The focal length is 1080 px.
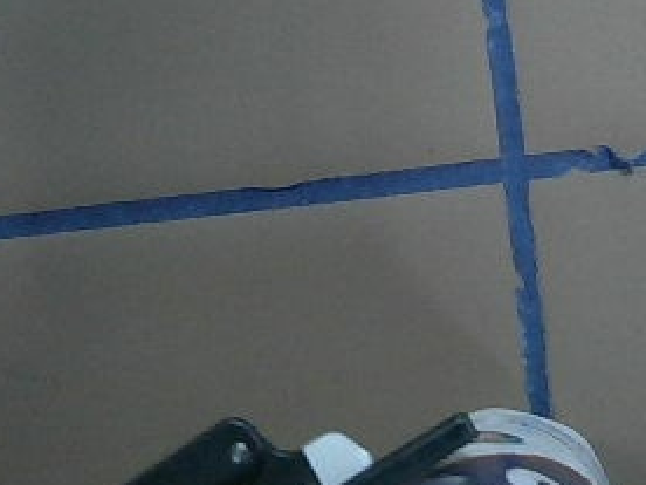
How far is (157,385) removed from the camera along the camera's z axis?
45.3 centimetres

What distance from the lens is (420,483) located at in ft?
0.824

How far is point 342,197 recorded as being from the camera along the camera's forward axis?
44.0 centimetres

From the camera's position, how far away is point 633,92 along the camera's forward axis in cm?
41.5

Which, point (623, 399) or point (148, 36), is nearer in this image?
point (623, 399)

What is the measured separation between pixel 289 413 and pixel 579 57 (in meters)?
0.184

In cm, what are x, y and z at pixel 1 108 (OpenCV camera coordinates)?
(-13.7, -5.7, 47.6)

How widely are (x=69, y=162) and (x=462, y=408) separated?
0.194m

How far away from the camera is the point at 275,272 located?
445 millimetres

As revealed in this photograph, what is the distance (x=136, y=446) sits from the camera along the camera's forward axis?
0.454 metres

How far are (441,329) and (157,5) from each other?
0.593 ft

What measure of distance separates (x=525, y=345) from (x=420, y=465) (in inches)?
7.03

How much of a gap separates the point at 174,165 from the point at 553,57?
162mm

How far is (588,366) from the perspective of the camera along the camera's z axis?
41.3 cm

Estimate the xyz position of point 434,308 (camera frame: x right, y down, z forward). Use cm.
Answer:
(4.4, 2.6, 42.9)

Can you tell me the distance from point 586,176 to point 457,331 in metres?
0.079

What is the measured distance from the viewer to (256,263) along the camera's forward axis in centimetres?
44.6

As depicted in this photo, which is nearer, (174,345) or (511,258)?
(511,258)

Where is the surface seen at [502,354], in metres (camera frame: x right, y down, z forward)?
(0.070, 0.044, 0.421)

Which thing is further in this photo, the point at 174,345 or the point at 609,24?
the point at 174,345

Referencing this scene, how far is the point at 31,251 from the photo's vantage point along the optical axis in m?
0.469
